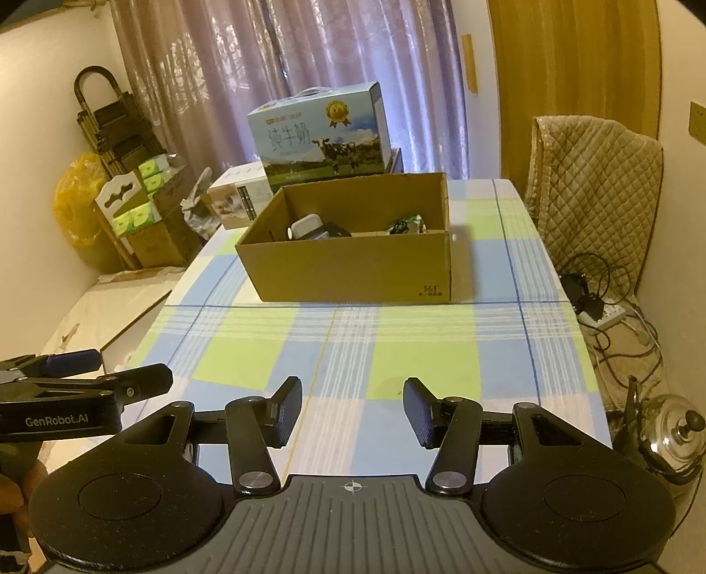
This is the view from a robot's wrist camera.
Could you estimate how far the quilted cover seen at (600, 177) is from the camera in centimetres?
~62.0 centimeters.

Could you estimate how far the checked tablecloth seen at (397, 345) is from the camera in centimetres?
~46.7 centimeters.

Could you estimate how far the power strip seen at (609, 316) is from the camera in centimetres?
~72.3 centimeters.

Could you estimate how far the blue milk carton case seen at (322, 133) is from the camera in centimetres?
~60.9 centimeters.

Could you estimate how far the open cardboard box seen at (353, 270) is from the camera in centimetres?
~49.3 centimeters.

Could you estimate how far the spot at pixel (171, 255) is from the camera in centimetres?
~132.6 centimeters.

what's the real distance the quilted cover seen at (600, 177) to the open cardboard box seen at (353, 270)
Report lengths in centimetres.
~70.1 centimeters.

